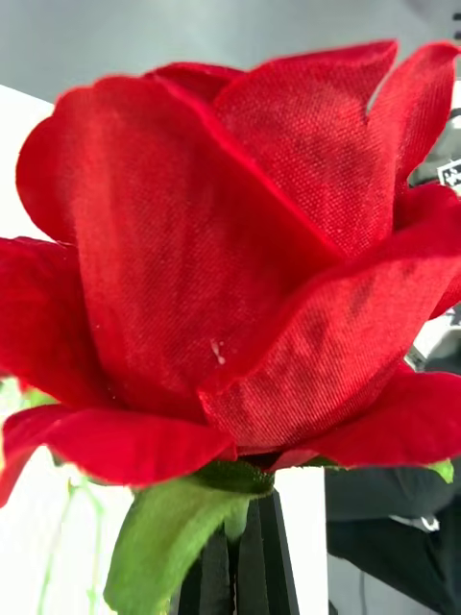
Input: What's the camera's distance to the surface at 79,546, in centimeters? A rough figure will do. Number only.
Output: 28
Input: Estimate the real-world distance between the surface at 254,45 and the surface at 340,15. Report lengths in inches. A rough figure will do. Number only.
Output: 33
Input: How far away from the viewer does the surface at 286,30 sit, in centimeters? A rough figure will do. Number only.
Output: 185
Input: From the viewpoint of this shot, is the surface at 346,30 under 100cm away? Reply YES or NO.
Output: NO
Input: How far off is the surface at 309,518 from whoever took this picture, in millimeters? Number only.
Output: 426
